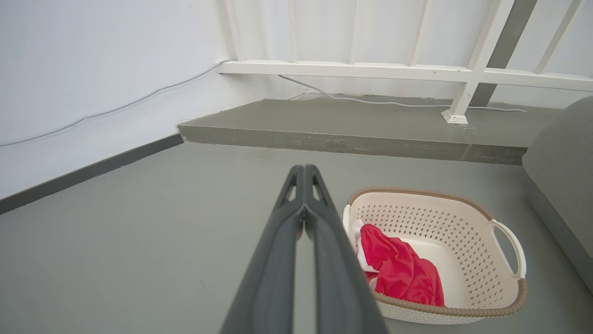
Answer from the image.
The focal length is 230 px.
How much distance separates the camera from point (487, 228)?
[1] 172 mm [2] 271 mm [3] 427 mm
Answer:
3
Point (54, 57) or the basket at pixel (463, 260): which one is nearer the camera?
[1] point (54, 57) [2] the basket at pixel (463, 260)
Answer:
2
checking depth order, point (306, 299) or point (85, 178) nearer the camera?
[1] point (85, 178) [2] point (306, 299)
Answer:
2
Straight-line distance, point (306, 299) to point (180, 55)?
[1] 496 mm [2] 198 mm [3] 785 mm [4] 314 mm
Answer:
3
Check whether the distance from the camera to point (117, 75) exceeds 1500 mm.
[1] No [2] Yes
Answer:
1
Could you tell me how far apart point (128, 264) and the basket at pixel (463, 260) really are?
[1] 3135 mm [2] 766 mm [3] 1549 mm
Answer:
2
Out of point (180, 55) and point (128, 264), which is closer in?
[1] point (128, 264) [2] point (180, 55)
Answer:
1
